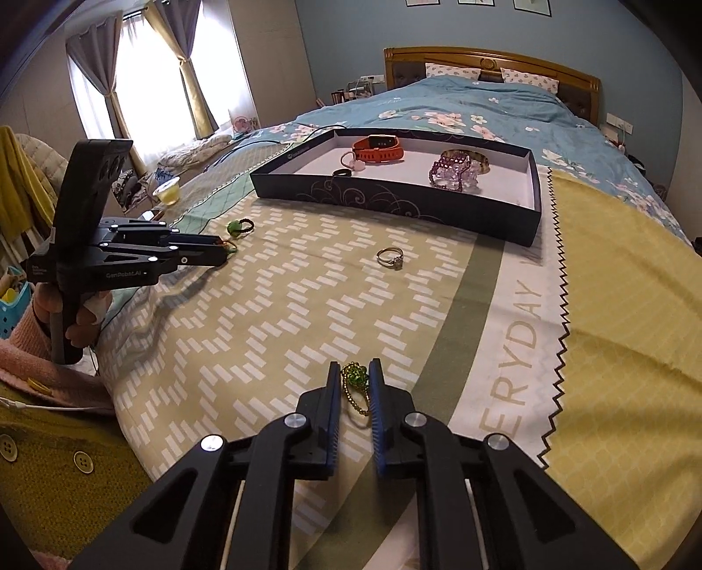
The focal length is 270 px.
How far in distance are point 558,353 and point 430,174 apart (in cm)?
21.1

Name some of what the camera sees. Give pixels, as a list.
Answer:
- silver ring (391, 257)
- green beaded ring (354, 378)

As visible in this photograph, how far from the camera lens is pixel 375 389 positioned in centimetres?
9.9

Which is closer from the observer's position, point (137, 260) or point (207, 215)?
point (137, 260)

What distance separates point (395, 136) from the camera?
31.2cm

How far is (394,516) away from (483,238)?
0.190m

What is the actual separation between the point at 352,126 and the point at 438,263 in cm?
97.1

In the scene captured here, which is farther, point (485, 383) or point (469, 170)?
point (469, 170)

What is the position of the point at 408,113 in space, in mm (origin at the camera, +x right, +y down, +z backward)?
(178, -601, -682)

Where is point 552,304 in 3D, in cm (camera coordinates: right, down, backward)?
(12.6, 0.0, -13.6)

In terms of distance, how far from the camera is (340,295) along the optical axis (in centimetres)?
16.9

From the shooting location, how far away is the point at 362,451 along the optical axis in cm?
10.2

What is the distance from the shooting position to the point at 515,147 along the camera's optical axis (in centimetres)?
25.3

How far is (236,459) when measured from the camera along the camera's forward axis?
0.064 metres

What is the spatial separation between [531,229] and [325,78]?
3064mm

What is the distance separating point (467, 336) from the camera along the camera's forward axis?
0.443 ft

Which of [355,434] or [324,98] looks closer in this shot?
[355,434]

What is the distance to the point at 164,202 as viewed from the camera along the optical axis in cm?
36.4
